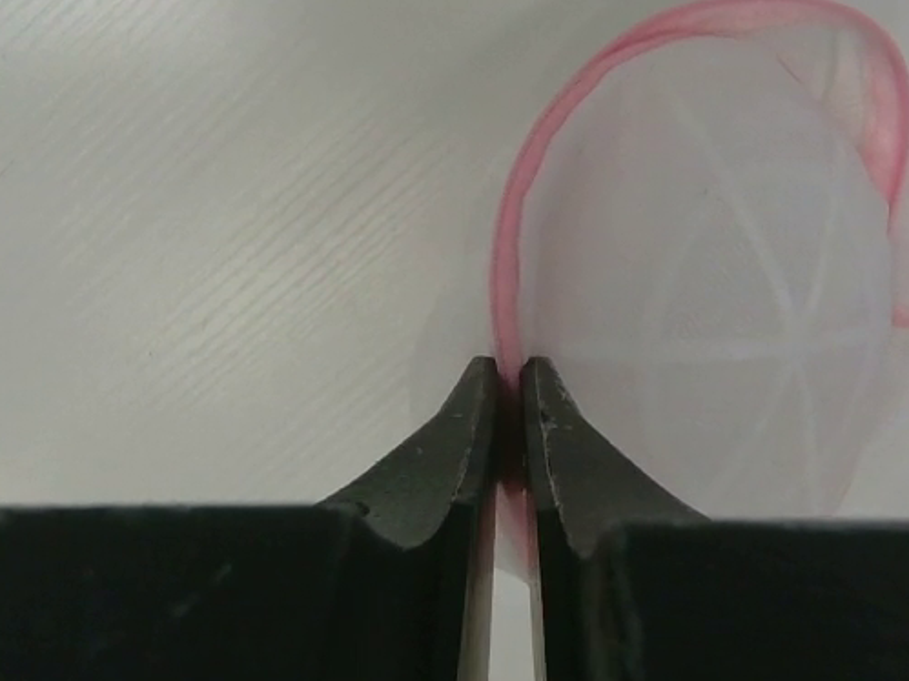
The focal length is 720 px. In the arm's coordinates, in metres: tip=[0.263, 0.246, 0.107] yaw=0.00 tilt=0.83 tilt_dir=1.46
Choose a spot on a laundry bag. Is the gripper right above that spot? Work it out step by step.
Laundry bag: pixel (731, 288)
Going straight down, the gripper lands at: (485, 322)
Gap right in the image: about 0.082 m
Gap up in the image: about 0.012 m
Image right, in the arm's axes = (cos(yaw), sin(yaw)) = (cos(0.00), sin(0.00)) = (1.000, 0.000)
Image up, in the arm's axes = (-sin(yaw), cos(yaw)) = (0.000, 1.000)
Move = gap right * image right + gap up * image up = 0.082 * (1.000, 0.000) + 0.012 * (0.000, 1.000) = (0.082, 0.012) m
Target = tip + move = (0.263, 0.246) + (0.082, 0.012) = (0.345, 0.258) m
Length of the move = sqrt(0.082^2 + 0.012^2) = 0.083 m
Lined up (within 0.02 m)? 0.083 >= 0.02, so no
